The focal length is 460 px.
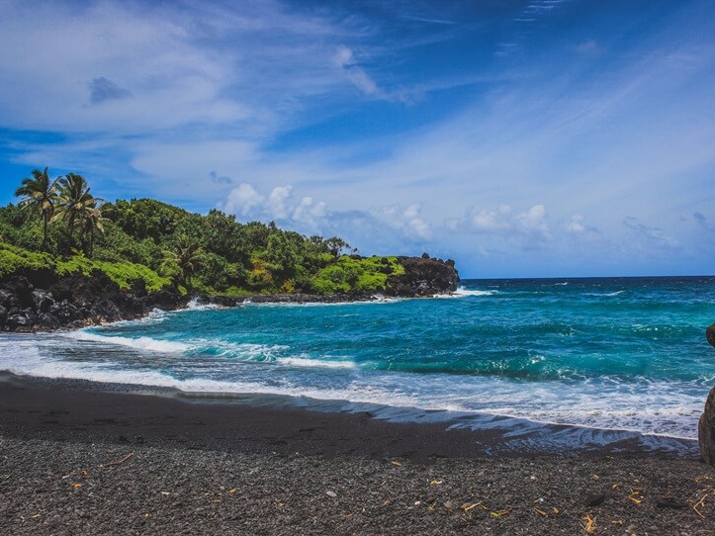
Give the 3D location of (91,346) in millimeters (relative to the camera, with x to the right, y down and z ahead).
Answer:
(-16024, 4755, 28090)

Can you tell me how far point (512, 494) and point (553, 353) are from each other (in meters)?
16.7

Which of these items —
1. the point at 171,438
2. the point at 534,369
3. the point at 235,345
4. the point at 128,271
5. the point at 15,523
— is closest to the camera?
the point at 15,523

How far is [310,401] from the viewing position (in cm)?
1445

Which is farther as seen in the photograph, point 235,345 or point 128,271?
point 128,271

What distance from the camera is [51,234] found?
2347 inches

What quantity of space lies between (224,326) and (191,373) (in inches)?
811

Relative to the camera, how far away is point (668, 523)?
6115 millimetres

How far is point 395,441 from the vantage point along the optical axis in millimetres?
10210

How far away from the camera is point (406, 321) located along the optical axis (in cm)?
3903

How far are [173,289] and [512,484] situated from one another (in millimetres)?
63387

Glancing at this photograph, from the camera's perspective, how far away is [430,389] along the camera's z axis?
16.0 m

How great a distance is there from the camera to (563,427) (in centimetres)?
1108

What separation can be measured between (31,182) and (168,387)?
4296 centimetres

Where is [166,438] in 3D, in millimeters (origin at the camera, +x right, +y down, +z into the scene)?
(-4328, 3877, 10562)

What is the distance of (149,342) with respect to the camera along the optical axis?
29991 mm

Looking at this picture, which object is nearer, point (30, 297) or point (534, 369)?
point (534, 369)

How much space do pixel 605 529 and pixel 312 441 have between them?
6054 mm

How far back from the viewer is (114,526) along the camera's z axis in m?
6.20

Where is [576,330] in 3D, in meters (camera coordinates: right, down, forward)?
(14.30, 4.13, 30.25)

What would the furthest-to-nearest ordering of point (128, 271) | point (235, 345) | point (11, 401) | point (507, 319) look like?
point (128, 271) > point (507, 319) > point (235, 345) > point (11, 401)

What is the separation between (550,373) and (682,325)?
762 inches

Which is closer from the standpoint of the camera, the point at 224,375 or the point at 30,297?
the point at 224,375
